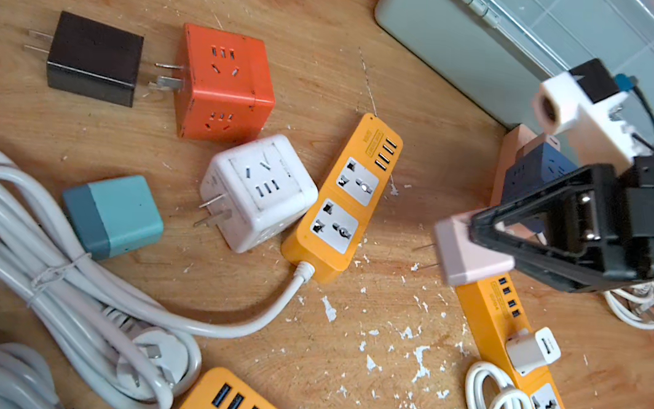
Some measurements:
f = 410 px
Which is farther out, point (43, 365) or point (412, 316)? Format: JSON
=> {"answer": "point (412, 316)"}
What depth would a depth sensor at the camera report for point (468, 319)? [cm] Format: JSON
=> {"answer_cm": 38.8}
Which one is closer up, point (182, 203) or point (506, 181)? Format: JSON
=> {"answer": "point (182, 203)"}
What's the depth to point (488, 281)? [cm] Format: JSON
=> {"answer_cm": 38.1}
How far does point (58, 325) sit from point (43, 365)? [cm] Format: JSON
=> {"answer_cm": 2.1}
depth of point (58, 325)
[cm] Format: JSON
=> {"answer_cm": 23.7}
